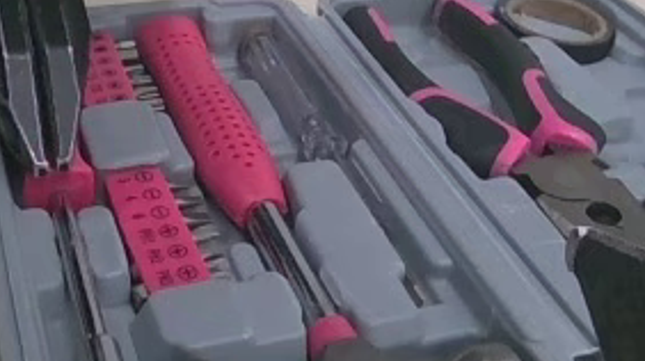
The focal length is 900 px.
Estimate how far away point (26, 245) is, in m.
0.22
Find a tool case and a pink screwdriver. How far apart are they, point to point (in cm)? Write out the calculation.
Tool case: at (442, 259), depth ≈ 22.5 cm
Pink screwdriver: at (239, 174), depth ≈ 24.5 cm
Difference across the image ≈ 5.4 cm
Depth difference = 24.5 − 22.5 = 2.0 cm
Total distance = √(difference across the image² + depth difference²) = √(5.4² + 2.0²) = 5.8 cm
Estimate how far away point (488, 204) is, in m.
0.24
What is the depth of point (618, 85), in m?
0.31
